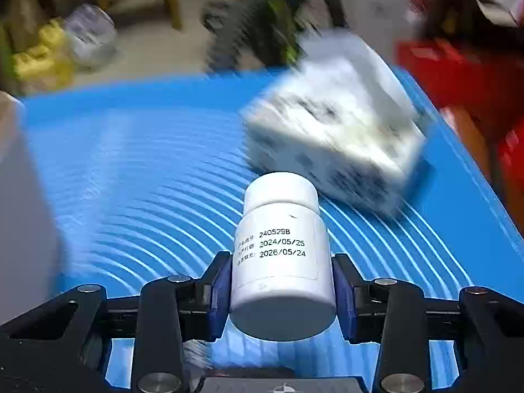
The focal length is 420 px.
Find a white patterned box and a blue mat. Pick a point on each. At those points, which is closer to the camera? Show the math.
White patterned box: at (335, 134), depth ~ 29.9 cm
Blue mat: at (154, 179), depth ~ 34.5 cm
Compare the depths: 29.9 < 34.5
Answer: white patterned box
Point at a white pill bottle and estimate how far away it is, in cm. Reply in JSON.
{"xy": [280, 256], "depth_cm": 12.3}
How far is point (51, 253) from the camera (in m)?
0.25
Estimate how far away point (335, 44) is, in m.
0.34
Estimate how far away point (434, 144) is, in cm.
38.1
